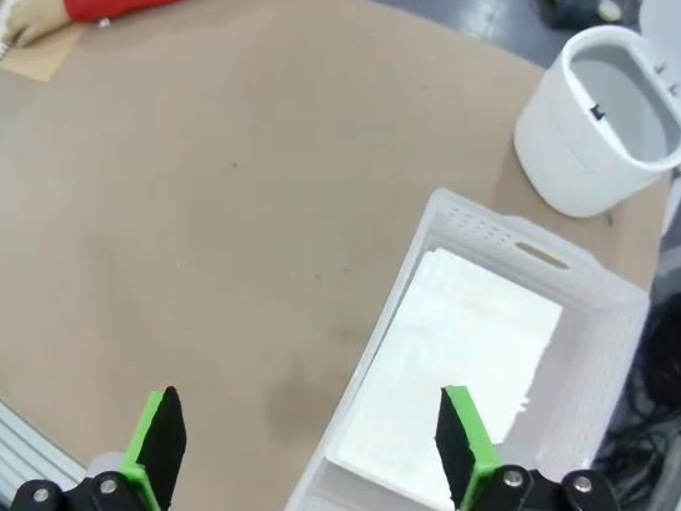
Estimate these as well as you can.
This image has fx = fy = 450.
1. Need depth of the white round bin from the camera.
297 mm
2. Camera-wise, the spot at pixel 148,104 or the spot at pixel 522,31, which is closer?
the spot at pixel 148,104
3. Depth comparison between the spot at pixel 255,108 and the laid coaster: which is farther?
no laid coaster visible
